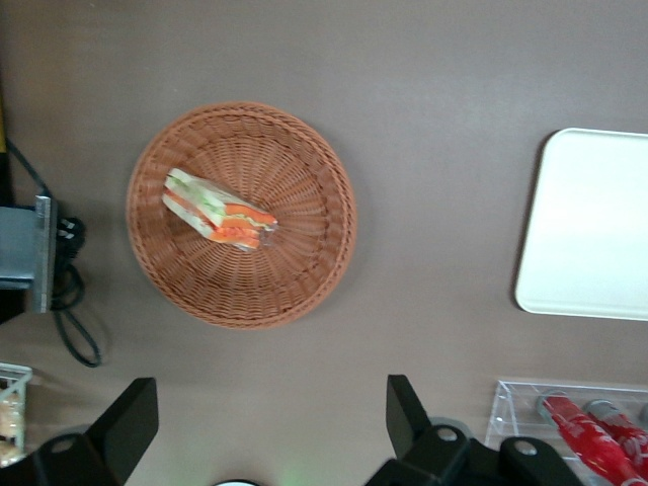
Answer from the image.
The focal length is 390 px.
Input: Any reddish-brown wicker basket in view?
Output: Yes.
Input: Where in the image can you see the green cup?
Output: Not in frame.
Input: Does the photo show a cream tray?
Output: Yes.
